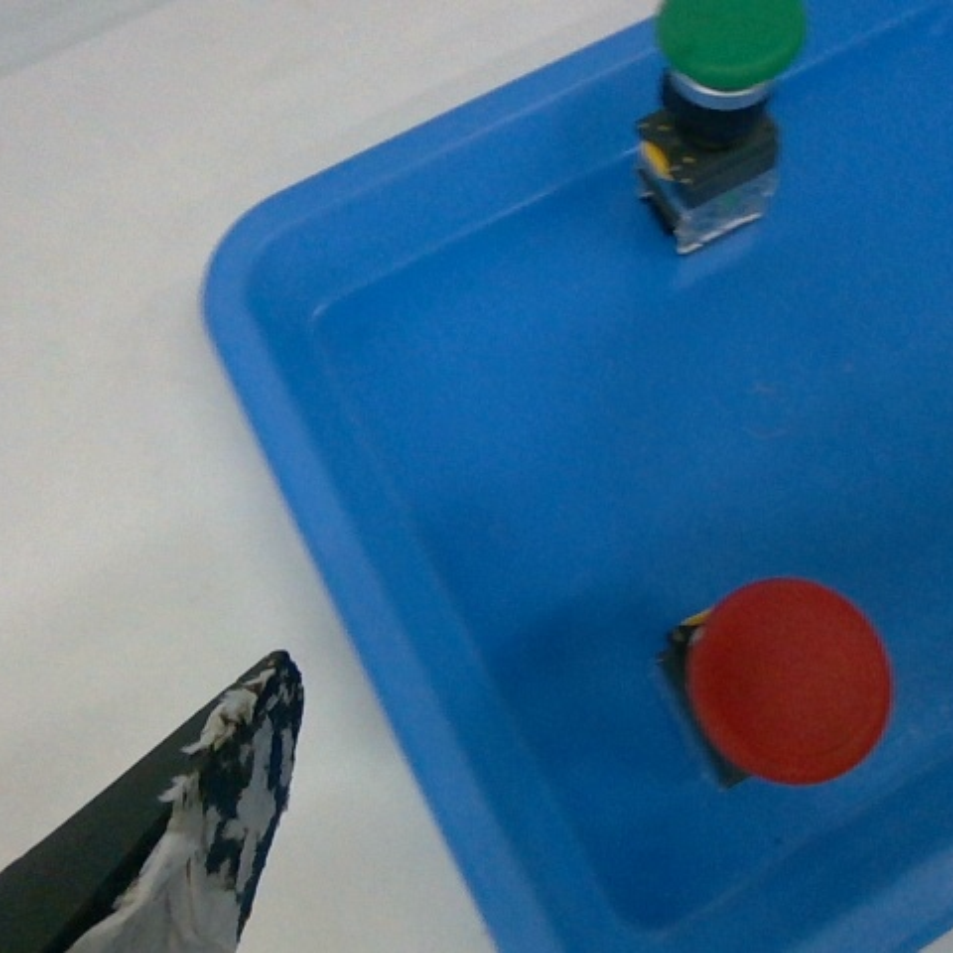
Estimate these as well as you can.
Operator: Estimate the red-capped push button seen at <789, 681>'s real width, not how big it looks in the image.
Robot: It measures about 1.5 inches.
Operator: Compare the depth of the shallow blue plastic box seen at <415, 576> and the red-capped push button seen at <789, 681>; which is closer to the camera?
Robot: Should be the red-capped push button.
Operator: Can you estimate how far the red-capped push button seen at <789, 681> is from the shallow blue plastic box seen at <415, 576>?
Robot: It's about 4.6 inches.
